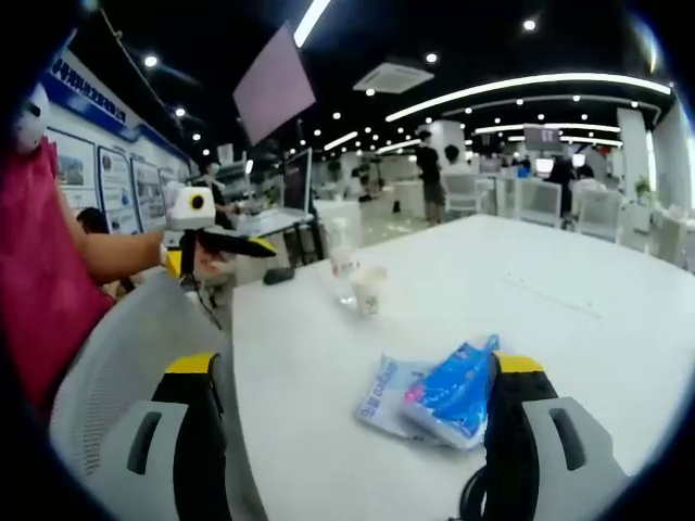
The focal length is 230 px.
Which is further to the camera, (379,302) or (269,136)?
(269,136)

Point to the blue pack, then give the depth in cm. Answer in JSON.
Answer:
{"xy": [456, 391], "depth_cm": 18.6}

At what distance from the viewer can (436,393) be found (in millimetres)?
201

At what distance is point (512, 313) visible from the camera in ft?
1.11

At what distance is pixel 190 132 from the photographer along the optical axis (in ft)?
11.04

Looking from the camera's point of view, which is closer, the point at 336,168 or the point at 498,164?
the point at 498,164

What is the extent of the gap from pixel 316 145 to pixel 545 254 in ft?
19.04

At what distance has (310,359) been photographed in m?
0.33

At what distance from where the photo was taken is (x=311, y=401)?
25.4 cm

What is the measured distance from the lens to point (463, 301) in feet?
1.37

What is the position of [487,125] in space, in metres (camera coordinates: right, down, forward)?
(3.788, -3.674, 4.893)

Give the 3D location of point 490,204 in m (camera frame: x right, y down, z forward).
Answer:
(2.203, -0.821, 3.142)

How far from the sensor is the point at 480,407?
0.17m

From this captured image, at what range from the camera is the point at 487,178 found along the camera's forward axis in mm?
3072

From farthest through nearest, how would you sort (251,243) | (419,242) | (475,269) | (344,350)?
(419,242) → (475,269) → (344,350) → (251,243)

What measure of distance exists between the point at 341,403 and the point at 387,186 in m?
5.81

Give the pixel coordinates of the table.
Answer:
(565,293)

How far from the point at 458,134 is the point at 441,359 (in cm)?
701.3

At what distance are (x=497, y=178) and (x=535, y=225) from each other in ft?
9.99
